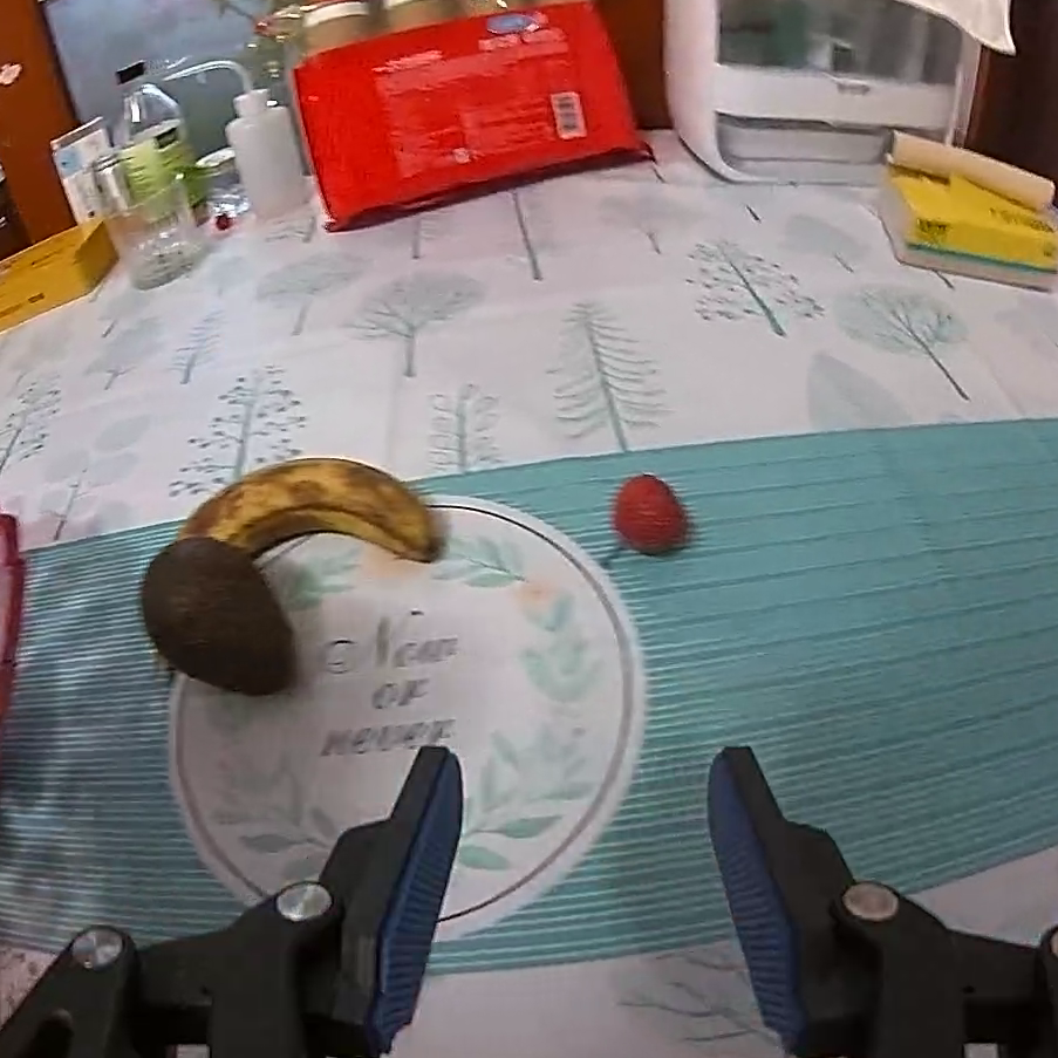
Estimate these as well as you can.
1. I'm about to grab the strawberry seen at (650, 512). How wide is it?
About 3.0 centimeters
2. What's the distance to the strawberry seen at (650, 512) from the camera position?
About 29.1 centimeters
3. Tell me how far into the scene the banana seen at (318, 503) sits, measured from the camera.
About 31.1 centimeters
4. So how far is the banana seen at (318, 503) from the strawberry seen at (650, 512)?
About 15.0 centimeters
